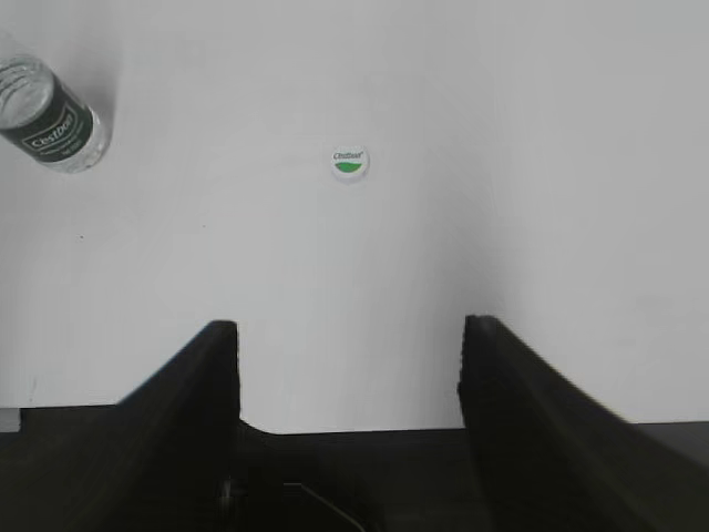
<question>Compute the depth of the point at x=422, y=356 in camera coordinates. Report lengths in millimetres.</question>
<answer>399 mm.</answer>
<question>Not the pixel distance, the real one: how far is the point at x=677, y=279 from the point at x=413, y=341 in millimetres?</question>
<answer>198 mm.</answer>
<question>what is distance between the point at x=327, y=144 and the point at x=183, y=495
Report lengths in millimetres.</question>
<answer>389 mm.</answer>
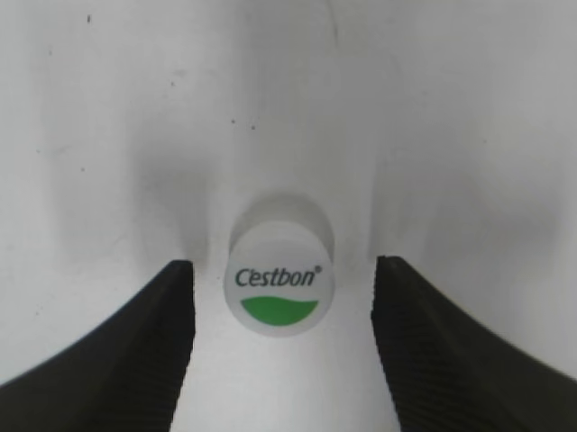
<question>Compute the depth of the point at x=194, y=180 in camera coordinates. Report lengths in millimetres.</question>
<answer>124 mm.</answer>
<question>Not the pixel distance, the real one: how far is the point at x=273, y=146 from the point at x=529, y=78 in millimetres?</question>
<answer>70 mm.</answer>
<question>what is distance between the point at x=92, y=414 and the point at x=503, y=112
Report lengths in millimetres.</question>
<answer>115 mm.</answer>
